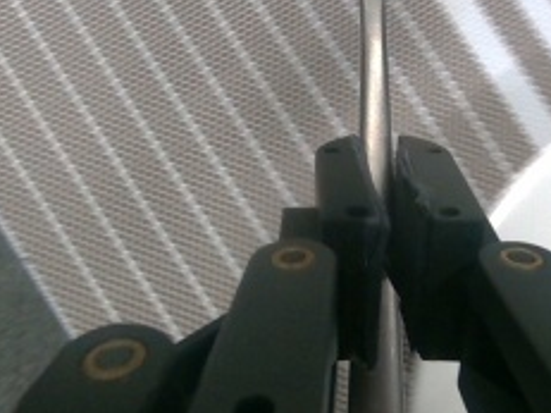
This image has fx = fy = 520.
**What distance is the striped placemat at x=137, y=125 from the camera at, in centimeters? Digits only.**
16.7

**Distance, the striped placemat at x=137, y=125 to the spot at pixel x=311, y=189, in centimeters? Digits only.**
5.7

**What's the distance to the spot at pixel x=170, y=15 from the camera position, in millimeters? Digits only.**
170

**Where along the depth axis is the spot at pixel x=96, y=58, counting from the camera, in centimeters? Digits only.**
17.0

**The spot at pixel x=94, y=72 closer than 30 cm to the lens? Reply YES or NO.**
YES

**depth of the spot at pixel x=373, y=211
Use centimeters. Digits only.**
8.5

